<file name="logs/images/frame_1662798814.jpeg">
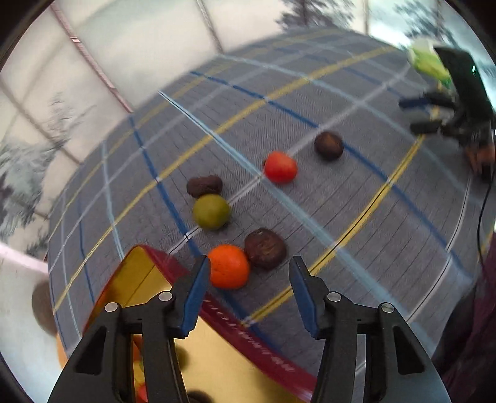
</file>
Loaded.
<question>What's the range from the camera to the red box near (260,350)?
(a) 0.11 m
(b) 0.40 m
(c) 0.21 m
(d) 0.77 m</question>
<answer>(a) 0.11 m</answer>
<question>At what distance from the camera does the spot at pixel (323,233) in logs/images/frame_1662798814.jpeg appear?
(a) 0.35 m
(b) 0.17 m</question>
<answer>(b) 0.17 m</answer>
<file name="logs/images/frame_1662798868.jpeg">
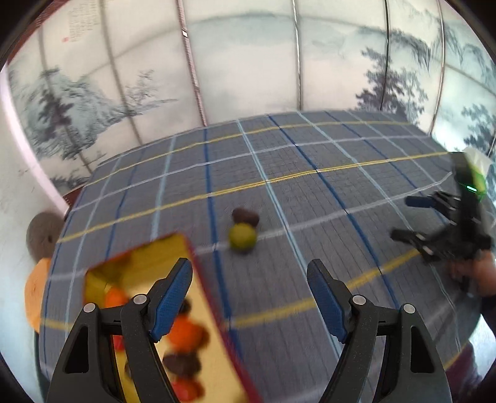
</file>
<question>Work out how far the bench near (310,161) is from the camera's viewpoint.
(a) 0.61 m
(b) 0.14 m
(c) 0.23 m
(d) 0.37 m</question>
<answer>(d) 0.37 m</answer>
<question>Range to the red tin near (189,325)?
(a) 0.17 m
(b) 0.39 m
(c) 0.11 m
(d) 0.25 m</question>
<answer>(a) 0.17 m</answer>
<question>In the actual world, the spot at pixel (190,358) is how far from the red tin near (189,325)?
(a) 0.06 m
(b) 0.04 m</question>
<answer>(b) 0.04 m</answer>
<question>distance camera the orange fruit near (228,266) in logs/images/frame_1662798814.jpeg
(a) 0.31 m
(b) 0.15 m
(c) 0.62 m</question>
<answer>(b) 0.15 m</answer>
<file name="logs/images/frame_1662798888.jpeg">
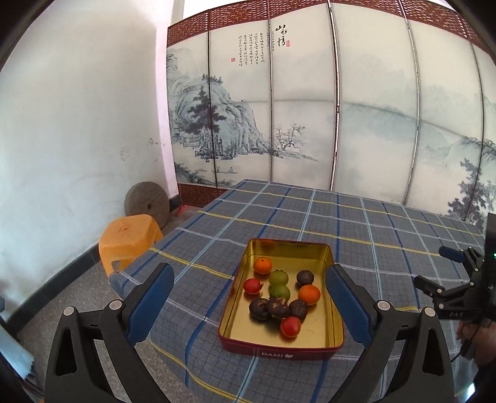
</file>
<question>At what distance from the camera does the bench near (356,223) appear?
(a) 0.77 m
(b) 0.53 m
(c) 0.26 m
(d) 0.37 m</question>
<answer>(b) 0.53 m</answer>
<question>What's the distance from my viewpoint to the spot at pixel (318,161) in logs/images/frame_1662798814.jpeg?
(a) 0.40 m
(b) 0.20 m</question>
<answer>(b) 0.20 m</answer>
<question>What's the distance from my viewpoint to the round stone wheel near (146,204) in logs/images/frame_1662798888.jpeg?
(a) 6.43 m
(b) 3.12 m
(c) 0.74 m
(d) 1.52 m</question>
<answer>(d) 1.52 m</answer>
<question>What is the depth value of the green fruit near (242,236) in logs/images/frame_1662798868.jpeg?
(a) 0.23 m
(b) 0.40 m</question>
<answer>(a) 0.23 m</answer>
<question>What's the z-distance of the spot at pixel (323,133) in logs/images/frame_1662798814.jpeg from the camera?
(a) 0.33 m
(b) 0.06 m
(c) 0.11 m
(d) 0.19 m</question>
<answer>(d) 0.19 m</answer>
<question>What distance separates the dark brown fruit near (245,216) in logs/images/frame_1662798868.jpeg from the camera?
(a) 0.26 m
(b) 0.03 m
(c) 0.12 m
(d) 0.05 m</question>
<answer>(a) 0.26 m</answer>
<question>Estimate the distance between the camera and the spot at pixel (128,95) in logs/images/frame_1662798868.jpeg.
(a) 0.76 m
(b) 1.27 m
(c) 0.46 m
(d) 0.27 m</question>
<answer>(a) 0.76 m</answer>
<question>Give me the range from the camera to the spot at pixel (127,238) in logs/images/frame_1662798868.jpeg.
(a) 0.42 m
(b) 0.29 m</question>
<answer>(b) 0.29 m</answer>
